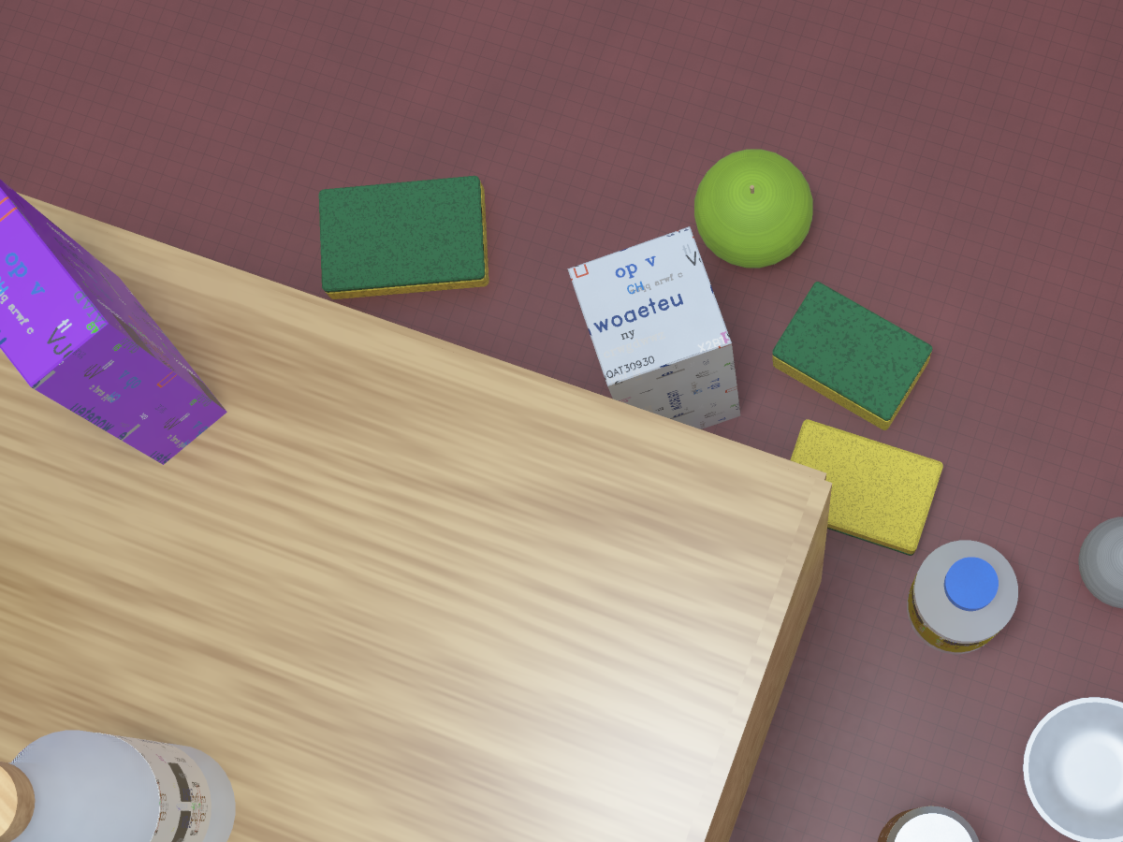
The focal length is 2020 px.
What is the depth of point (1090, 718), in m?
1.252
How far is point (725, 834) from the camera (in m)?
1.169
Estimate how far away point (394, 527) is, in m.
0.951
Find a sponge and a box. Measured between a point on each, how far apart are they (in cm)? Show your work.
Sponge: at (870, 486), depth ~ 128.0 cm
Box: at (660, 330), depth ~ 113.3 cm
Offset across the image ~ 16.8 cm
Depth offset = 128.0 - 113.3 = 14.7 cm
Distance = sqrt(offset across the image**2 + depth offset**2) = sqrt(16.8**2 + 14.7**2) = 22.3 cm
